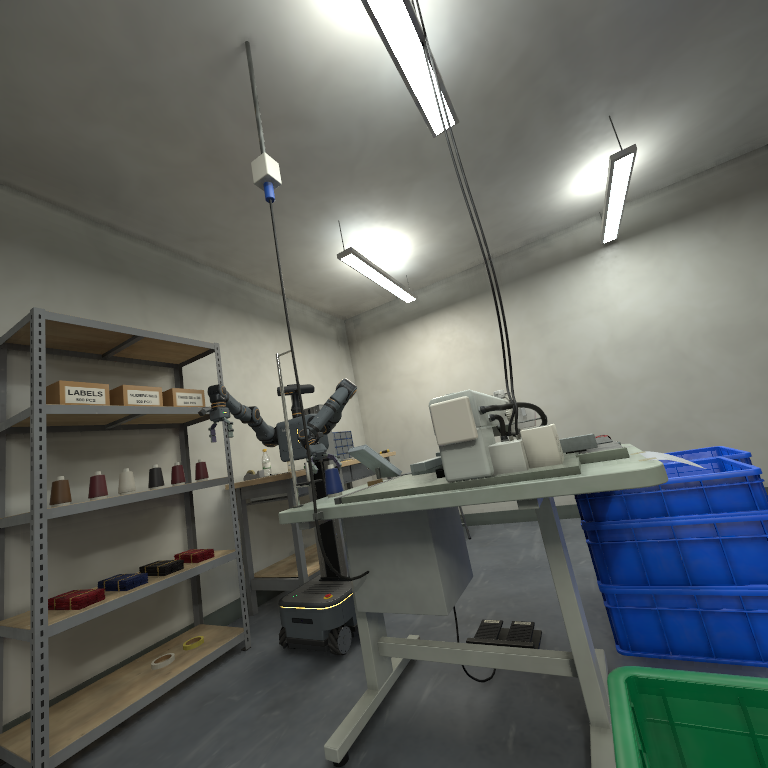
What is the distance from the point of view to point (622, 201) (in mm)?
2643

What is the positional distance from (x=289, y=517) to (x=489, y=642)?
1023mm

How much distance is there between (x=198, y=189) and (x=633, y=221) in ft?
11.71

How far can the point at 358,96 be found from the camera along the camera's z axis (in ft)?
5.95

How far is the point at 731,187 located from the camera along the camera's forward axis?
2890 millimetres

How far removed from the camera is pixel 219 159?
2.02 metres

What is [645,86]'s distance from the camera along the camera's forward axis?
2.08 metres

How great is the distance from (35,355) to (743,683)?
7.184ft

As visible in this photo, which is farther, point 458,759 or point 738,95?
point 738,95

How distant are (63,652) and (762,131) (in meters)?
5.46

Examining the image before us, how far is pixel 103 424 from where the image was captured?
78.96 inches

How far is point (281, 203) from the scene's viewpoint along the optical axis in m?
2.44

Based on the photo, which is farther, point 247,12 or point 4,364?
point 4,364

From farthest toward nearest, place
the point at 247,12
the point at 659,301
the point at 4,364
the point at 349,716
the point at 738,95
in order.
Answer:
the point at 659,301 → the point at 738,95 → the point at 4,364 → the point at 247,12 → the point at 349,716

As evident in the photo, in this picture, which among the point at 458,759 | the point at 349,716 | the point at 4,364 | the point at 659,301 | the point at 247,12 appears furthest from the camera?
the point at 659,301

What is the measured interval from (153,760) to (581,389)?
11.816 feet

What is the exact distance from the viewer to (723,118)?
8.018ft

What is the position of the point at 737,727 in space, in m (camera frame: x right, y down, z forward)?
(0.352, 0.342, 0.351)

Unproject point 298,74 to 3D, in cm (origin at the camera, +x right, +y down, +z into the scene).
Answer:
(-40.2, -145.4, 165.9)

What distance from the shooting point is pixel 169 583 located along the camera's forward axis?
170.3cm

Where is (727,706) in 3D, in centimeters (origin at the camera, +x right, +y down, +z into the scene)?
(34.6, 32.5, 35.6)

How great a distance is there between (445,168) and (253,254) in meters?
1.64

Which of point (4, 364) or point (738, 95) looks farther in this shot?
point (738, 95)
